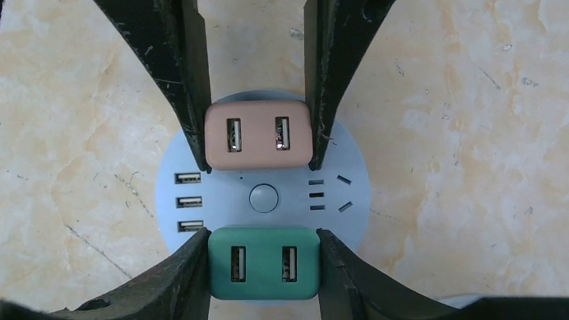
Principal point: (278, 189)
Query: If the camera's axes are x right, y down, z forward, what are the coordinates of the teal plug relative to the camera, in cm?
Result: -0.5, 2.3, 12.3
Query: Tell me the x, y and z of the round white socket hub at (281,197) as seen from the camera, in cm, with x right, y down, z forward.
Result: 0.2, 0.4, 17.8
